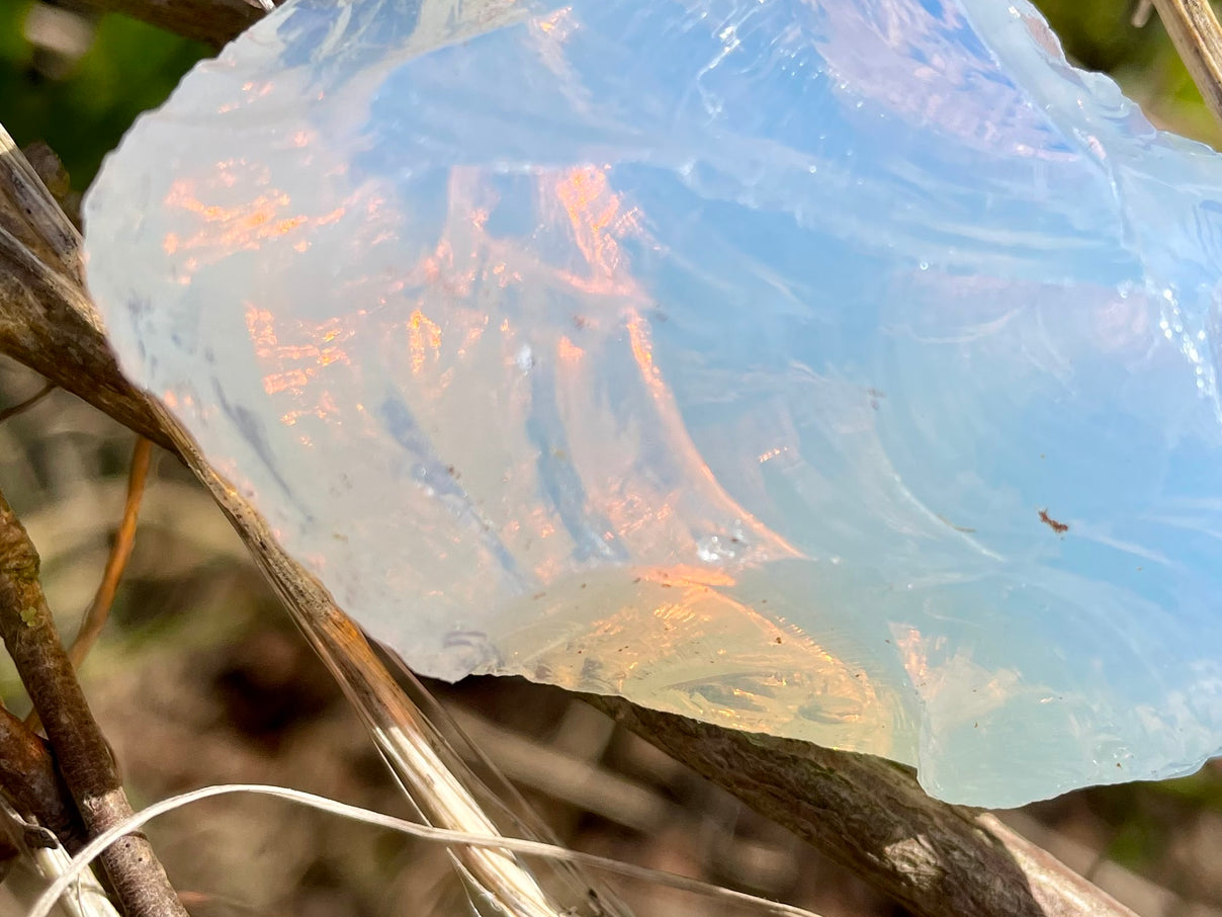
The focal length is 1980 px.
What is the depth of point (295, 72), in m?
0.110
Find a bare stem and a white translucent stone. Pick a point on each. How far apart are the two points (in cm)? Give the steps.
Bare stem: pixel (114, 555), depth: about 13.5 cm
White translucent stone: pixel (726, 317), depth: about 10.4 cm
Gap across the image: about 4.5 cm
Depth gap = 13.5 - 10.4 = 3.1 cm
Total distance = sqrt(gap across the image^2 + depth gap^2) = sqrt(4.5^2 + 3.1^2) = 5.5 cm
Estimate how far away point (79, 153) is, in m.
0.163
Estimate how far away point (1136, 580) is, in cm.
11.0
